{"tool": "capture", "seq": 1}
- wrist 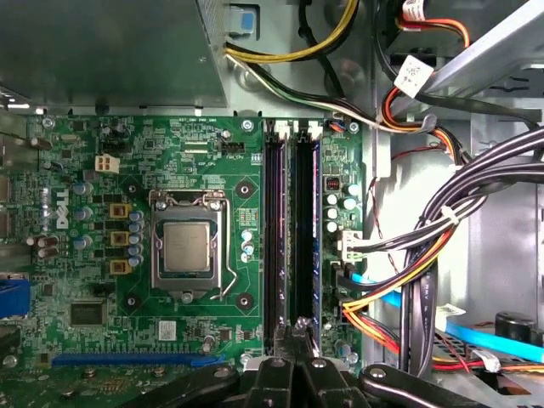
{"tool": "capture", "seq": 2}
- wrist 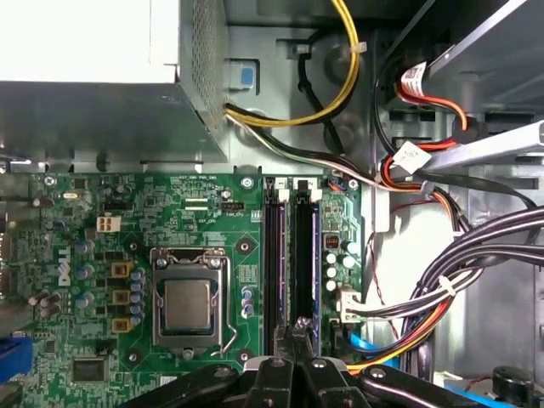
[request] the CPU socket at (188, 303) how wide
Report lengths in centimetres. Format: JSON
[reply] {"value_cm": 4.6}
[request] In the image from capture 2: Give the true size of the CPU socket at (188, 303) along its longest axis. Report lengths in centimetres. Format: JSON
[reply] {"value_cm": 6.6}
